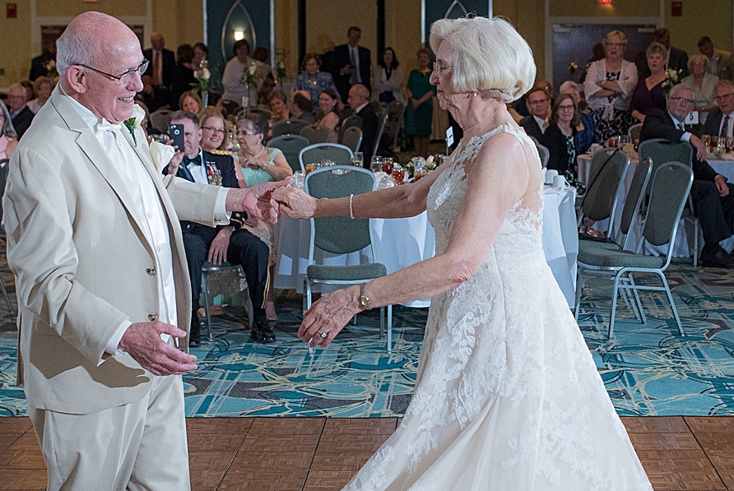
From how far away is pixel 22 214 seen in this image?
118 inches

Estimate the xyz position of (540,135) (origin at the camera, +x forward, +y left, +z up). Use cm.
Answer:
(1030, -127, 80)

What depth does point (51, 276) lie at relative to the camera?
2.95m

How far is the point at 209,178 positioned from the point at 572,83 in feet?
17.1

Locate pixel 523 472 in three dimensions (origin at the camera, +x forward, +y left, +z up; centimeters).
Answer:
(288, -32, -47)

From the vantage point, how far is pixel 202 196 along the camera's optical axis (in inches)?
140

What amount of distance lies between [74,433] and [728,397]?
387cm

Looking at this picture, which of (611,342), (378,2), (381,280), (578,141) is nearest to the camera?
(381,280)

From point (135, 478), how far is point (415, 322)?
497cm

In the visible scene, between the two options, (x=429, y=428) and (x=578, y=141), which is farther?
(x=578, y=141)

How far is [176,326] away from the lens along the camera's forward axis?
3.10m

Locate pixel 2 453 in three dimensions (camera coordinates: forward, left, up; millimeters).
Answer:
(5410, 1391, -795)

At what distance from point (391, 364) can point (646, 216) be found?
70.3 inches

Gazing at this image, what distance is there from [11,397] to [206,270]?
6.25 ft

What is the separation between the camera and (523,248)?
3025 mm

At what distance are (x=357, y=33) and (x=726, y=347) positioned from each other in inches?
479

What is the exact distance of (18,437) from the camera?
5.64 m

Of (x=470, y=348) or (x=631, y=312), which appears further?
(x=631, y=312)

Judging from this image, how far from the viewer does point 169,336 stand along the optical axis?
2.93m

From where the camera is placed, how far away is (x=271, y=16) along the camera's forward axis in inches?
839

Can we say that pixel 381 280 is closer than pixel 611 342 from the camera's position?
Yes

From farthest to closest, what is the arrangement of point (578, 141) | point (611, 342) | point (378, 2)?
1. point (378, 2)
2. point (578, 141)
3. point (611, 342)

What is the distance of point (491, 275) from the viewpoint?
3006 millimetres
